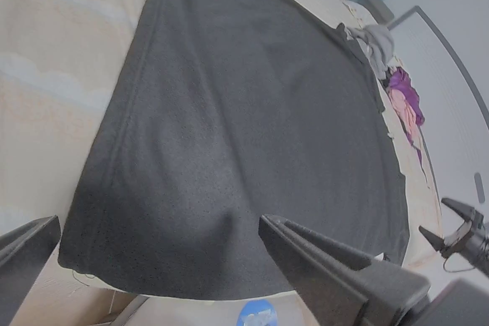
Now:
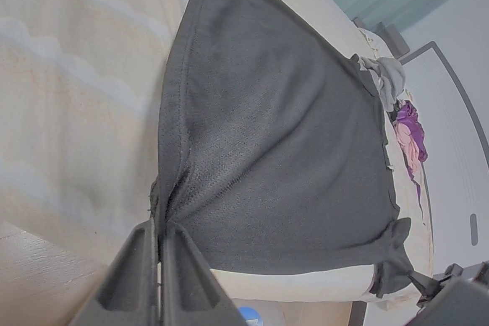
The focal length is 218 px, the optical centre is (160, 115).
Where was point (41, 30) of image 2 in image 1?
out of view
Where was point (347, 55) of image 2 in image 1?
[332, 25]
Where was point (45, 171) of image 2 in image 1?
out of view
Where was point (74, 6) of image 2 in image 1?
[13, 0]
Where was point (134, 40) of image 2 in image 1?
[83, 28]
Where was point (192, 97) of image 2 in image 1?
[154, 82]
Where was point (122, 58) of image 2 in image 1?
[68, 49]
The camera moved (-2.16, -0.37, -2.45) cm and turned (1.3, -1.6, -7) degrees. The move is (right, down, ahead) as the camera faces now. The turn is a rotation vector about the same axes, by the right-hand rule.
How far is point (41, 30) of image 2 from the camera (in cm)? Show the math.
In image 1: out of view, so can't triangulate
Depth: about 13.4 cm
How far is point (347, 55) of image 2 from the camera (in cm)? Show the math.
In image 1: (332, 25)
Lens distortion: too large to triangulate
Depth: about 51.2 cm
